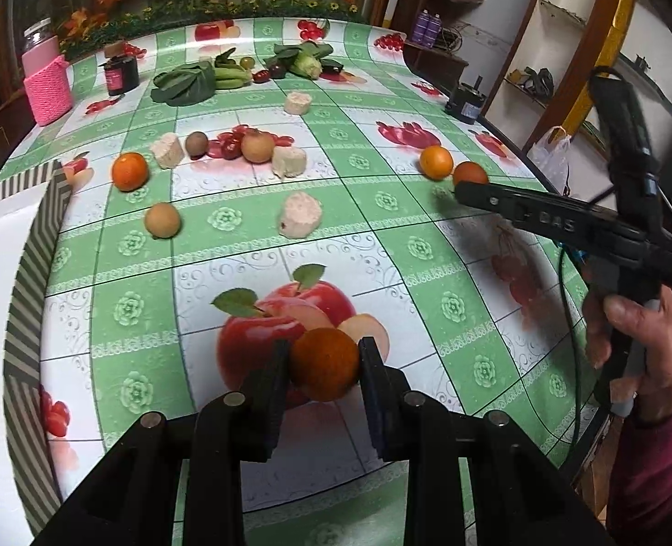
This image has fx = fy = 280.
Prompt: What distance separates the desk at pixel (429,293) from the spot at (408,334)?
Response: Roughly 0.04 m.

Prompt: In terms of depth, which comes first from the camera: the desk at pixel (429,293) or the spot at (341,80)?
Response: The desk at pixel (429,293).

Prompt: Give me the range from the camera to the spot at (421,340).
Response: Roughly 0.16 m.

